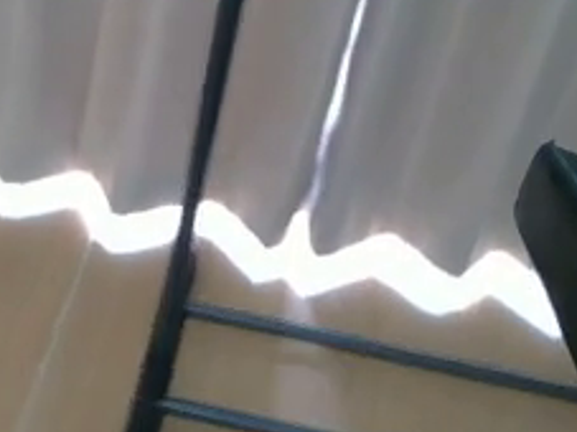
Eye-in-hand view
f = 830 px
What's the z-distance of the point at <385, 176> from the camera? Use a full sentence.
The camera sees the point at <385, 176> at a depth of 1.150 meters.
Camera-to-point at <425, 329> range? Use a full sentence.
The estimated depth of the point at <425, 329> from the camera is 1.157 meters.
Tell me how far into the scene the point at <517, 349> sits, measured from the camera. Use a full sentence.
The distance between the lens and the point at <517, 349> is 1.156 meters.
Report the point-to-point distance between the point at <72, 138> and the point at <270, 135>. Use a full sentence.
The 3D distance between the point at <72, 138> and the point at <270, 135> comes to 0.284 meters.
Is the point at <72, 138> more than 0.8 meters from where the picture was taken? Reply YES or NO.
YES
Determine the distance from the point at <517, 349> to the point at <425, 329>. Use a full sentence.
In the real scene, the point at <517, 349> and the point at <425, 329> are separated by 0.119 meters, point to point.
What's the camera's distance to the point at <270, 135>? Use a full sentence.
The image puts the point at <270, 135> at a depth of 1.116 meters.
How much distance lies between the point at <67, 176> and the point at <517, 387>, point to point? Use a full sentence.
The 3D distance between the point at <67, 176> and the point at <517, 387> comes to 0.673 meters.
